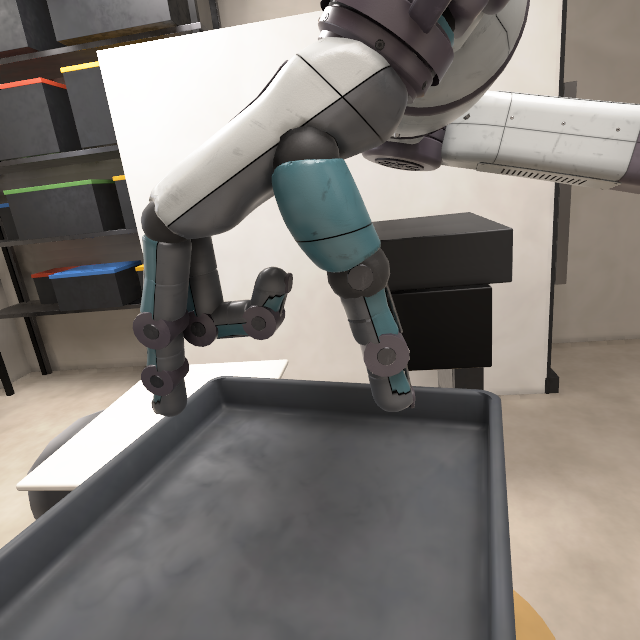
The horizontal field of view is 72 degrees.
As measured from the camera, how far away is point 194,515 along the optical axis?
33.5 centimetres

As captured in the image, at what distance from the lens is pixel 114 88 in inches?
81.80

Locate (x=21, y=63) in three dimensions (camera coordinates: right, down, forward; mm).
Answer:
(-1616, -1389, 2385)

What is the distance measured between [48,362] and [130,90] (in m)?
2.238

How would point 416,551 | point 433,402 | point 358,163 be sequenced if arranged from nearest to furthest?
1. point 416,551
2. point 433,402
3. point 358,163

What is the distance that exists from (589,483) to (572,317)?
1.468 m

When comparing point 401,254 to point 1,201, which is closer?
point 401,254

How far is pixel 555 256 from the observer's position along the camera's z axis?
2.046 meters

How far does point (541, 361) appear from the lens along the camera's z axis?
2.212m

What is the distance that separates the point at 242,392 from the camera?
0.482 meters

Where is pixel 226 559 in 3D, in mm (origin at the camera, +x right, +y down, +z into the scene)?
(-62, 159, 292)

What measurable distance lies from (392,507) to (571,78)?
286.4cm

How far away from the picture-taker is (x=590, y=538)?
1.379 m

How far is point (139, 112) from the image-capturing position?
2096mm

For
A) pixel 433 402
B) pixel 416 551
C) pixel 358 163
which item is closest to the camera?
pixel 416 551

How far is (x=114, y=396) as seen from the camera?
9.292 ft

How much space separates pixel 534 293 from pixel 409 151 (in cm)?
179.8

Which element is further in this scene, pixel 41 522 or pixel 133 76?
pixel 133 76

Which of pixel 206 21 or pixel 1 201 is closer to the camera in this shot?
pixel 206 21

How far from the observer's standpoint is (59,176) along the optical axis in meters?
2.947

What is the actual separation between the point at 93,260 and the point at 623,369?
3401 millimetres

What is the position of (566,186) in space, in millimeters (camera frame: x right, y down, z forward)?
(1135, -615, 2028)

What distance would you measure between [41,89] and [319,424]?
2.749 metres
